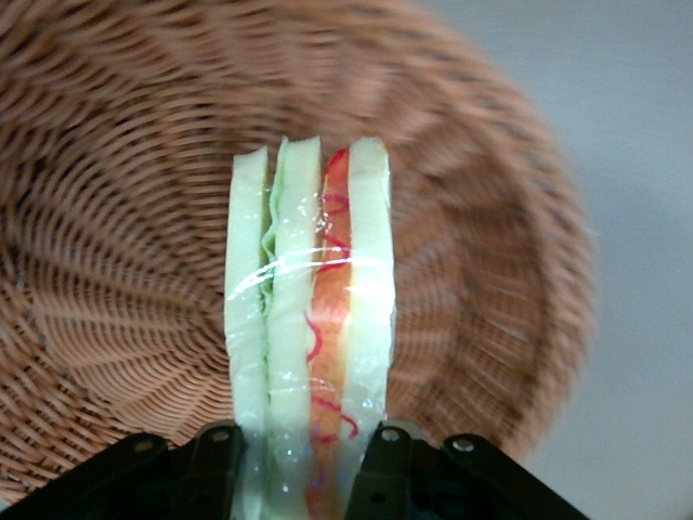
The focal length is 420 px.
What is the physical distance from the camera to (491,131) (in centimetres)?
13.5

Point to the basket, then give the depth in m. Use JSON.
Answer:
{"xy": [120, 217], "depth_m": 0.187}

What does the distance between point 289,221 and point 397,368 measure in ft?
0.445

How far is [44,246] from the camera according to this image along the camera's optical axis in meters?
0.191

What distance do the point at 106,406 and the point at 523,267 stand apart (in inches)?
9.08

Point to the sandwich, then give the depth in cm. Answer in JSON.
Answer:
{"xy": [308, 314], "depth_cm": 11.5}

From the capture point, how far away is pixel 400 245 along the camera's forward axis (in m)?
0.197

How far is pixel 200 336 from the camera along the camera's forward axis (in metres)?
0.217

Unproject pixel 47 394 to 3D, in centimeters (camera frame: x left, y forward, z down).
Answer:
(15.9, 22.0, 6.8)

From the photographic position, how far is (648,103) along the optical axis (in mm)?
184

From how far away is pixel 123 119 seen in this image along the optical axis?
0.168 metres

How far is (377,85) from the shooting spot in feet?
0.471

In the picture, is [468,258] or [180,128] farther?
[468,258]

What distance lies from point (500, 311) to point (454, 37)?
0.118 metres

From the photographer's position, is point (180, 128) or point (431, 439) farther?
point (431, 439)

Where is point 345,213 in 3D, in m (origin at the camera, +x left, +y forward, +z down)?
(0.001, 0.122, -0.015)

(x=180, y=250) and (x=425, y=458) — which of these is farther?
(x=180, y=250)

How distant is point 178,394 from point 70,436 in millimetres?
59

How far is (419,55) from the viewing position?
0.412ft
